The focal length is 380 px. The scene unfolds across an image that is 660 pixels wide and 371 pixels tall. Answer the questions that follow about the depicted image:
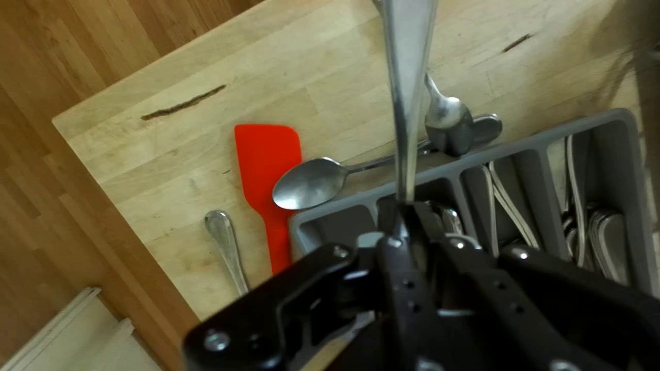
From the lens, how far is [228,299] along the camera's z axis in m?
0.399

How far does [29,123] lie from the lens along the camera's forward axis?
1.339 metres

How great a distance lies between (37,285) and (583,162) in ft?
6.710

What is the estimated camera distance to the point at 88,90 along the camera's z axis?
1.273 metres

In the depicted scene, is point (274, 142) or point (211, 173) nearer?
point (274, 142)

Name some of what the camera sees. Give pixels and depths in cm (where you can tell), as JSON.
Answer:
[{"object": "red spatula", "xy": [268, 170], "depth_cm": 32.7}, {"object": "fork", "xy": [410, 93]}]

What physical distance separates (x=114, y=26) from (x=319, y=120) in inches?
46.80

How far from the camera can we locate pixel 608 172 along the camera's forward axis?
0.291 metres

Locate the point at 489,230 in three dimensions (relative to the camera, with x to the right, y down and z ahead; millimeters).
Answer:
(133, 37, 321)

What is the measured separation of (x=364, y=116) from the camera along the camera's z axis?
0.309 metres

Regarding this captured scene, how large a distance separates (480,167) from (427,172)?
5.5 cm

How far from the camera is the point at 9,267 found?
1611 millimetres

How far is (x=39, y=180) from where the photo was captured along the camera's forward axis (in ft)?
4.681

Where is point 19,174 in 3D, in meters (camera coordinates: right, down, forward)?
(-1.177, -0.047, 1.424)

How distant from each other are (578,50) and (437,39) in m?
0.101

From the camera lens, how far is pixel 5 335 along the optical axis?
70.34 inches

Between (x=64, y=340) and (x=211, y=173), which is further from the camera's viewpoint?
(x=64, y=340)

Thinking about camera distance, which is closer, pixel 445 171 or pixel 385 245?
pixel 385 245
